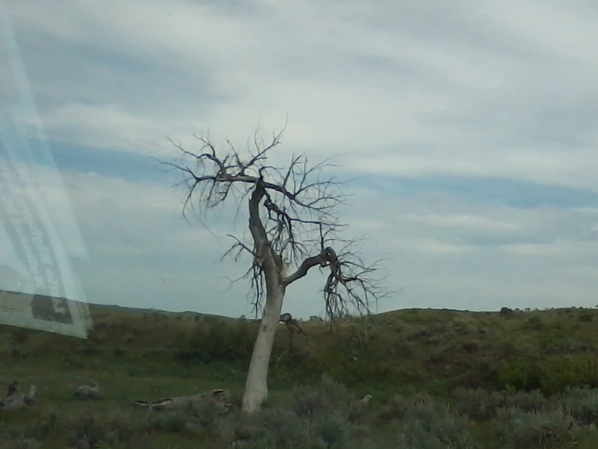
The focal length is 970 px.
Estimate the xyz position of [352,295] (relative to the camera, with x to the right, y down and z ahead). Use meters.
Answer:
(1.06, 1.40, 18.97)

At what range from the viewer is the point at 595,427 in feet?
48.4

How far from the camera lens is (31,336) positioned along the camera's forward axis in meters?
18.9

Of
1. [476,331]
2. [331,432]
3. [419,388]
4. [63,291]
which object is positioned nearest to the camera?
[331,432]

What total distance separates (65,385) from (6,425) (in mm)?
3696

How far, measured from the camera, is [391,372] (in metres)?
22.9

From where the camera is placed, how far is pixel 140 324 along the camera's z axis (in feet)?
71.7

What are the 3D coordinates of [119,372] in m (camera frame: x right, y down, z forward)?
(-3.68, 3.03, 19.82)

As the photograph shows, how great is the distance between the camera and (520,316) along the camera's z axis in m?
39.0

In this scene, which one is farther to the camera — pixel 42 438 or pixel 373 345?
pixel 373 345

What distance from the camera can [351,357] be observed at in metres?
22.1

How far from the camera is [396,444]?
13.1 m

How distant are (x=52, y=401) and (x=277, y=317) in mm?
4624

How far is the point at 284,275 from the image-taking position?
736 inches

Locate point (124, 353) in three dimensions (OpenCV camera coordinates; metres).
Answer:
(-3.76, 2.77, 20.83)

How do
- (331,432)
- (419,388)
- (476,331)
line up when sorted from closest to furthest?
1. (331,432)
2. (419,388)
3. (476,331)

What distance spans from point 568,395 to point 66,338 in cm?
982

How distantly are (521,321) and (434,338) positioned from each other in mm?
9711

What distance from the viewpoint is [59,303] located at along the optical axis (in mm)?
15418

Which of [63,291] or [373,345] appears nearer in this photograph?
[63,291]

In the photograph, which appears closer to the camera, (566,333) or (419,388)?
(419,388)

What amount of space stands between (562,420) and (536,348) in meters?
13.3

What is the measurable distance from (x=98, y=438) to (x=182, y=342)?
9.22m
